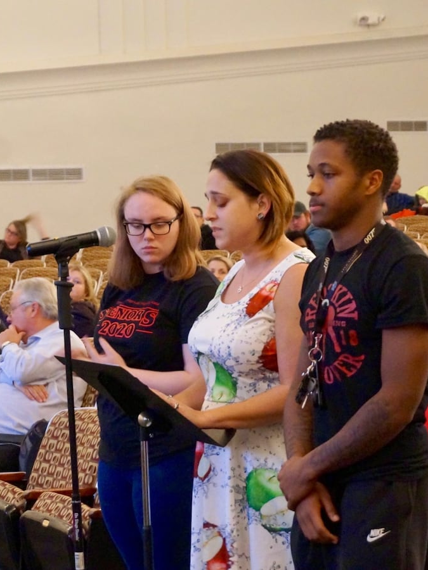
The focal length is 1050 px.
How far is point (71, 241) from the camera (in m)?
2.379
